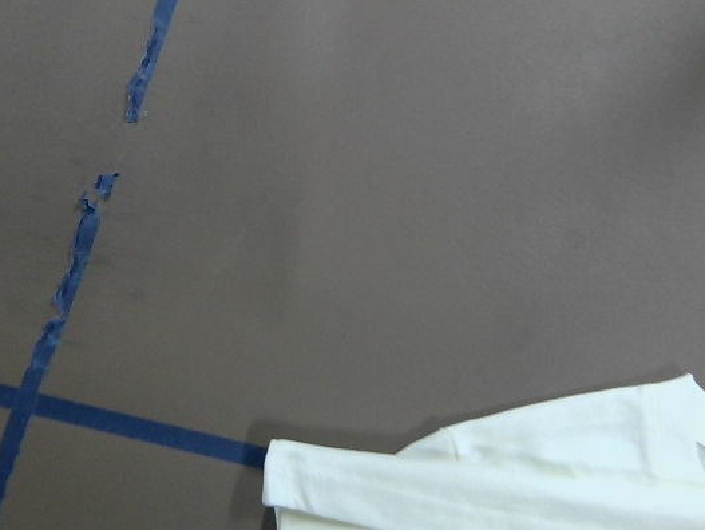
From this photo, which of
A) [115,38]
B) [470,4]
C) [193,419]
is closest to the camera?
[193,419]

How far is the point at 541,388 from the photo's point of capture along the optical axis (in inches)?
12.24

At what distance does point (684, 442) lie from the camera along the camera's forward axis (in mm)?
313

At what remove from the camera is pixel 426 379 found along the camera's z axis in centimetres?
30.4

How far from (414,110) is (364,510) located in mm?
202

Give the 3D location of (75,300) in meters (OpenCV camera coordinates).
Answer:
(-0.130, 0.017, 0.290)

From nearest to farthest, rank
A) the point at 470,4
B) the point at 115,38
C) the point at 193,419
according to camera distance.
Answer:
the point at 193,419
the point at 115,38
the point at 470,4

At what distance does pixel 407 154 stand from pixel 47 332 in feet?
0.644

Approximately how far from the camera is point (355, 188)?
12.57 inches

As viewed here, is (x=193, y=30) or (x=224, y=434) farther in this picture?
(x=193, y=30)

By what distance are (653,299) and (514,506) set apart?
5.16 inches

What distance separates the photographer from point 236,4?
33.2cm

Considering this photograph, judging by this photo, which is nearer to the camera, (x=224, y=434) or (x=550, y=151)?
(x=224, y=434)

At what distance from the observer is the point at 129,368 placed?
0.287 m

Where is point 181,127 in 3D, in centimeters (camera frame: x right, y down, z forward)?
(-8.7, -7.0, 31.5)

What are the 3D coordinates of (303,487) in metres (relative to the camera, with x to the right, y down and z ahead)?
(-0.022, 0.101, 0.281)

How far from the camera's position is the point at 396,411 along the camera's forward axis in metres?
0.299

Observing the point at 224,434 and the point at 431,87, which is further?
the point at 431,87

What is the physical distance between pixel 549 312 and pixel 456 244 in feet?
0.191

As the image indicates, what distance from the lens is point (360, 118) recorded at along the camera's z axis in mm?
328

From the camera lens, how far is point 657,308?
328 millimetres

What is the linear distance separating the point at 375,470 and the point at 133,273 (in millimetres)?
147

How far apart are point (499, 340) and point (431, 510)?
8.8cm
